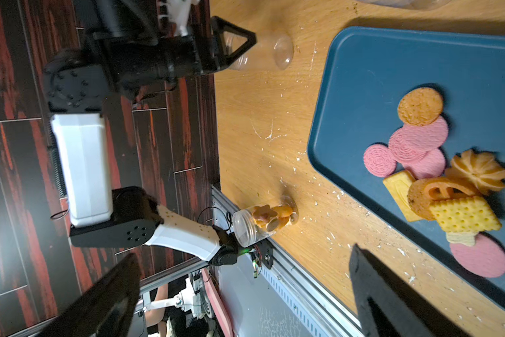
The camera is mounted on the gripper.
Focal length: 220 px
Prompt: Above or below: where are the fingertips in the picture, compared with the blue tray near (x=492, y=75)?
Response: Below.

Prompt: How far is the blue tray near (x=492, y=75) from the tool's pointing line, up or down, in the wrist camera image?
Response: 4.5 centimeters up.

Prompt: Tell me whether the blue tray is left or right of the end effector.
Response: Right.

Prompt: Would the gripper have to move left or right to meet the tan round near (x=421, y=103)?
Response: Right.

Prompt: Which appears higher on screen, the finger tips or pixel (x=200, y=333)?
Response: The finger tips.

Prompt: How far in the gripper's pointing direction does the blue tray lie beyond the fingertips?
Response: 14.6 centimeters.

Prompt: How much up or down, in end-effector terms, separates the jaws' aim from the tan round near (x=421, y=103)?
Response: 0.9 centimeters up.

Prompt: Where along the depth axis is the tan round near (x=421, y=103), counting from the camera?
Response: 24.9 centimeters.

